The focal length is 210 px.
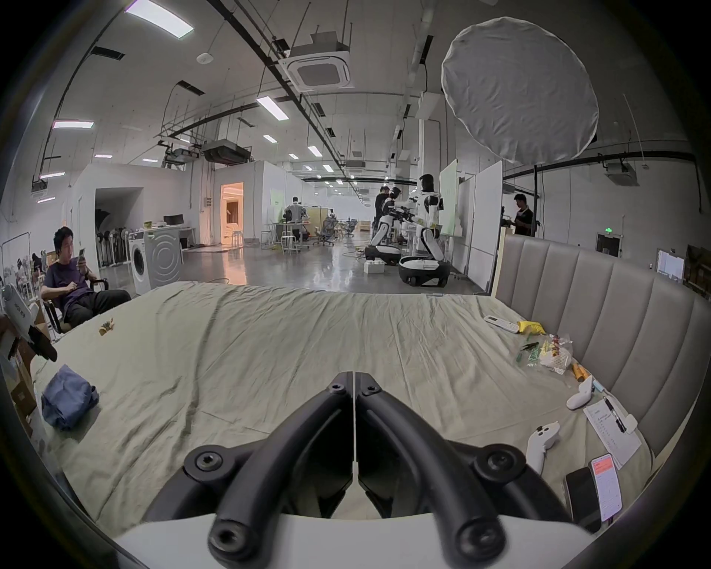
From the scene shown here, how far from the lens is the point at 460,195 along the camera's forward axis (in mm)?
3629

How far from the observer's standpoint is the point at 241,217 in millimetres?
6355

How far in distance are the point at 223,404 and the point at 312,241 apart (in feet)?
21.680

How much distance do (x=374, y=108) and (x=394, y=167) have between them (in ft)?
7.377

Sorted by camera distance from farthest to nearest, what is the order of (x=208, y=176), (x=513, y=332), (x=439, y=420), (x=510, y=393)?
1. (x=208, y=176)
2. (x=513, y=332)
3. (x=510, y=393)
4. (x=439, y=420)

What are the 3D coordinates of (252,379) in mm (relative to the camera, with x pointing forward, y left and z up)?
(408, 233, -215)

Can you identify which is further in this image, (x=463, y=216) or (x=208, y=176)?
(x=208, y=176)

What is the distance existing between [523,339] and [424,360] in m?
0.406

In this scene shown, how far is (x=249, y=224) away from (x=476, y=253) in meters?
6.597

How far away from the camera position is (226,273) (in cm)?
338.7

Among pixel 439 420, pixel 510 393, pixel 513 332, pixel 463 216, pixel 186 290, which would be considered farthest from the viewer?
pixel 463 216

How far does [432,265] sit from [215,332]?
8.868 feet

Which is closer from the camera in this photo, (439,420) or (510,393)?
(439,420)

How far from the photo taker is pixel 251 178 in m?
5.979

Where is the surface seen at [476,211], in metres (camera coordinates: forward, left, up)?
(2.914, -1.939, 1.183)

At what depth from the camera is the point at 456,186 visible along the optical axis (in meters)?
3.349

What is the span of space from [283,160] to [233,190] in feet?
6.842

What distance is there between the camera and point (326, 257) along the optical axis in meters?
4.863

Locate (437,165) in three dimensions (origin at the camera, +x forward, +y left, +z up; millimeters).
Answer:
(5056, -2309, 3384)

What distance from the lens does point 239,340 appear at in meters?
0.552

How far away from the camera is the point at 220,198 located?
19.632 feet

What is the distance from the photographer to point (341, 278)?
3284 millimetres

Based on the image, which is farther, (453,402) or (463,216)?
(463,216)
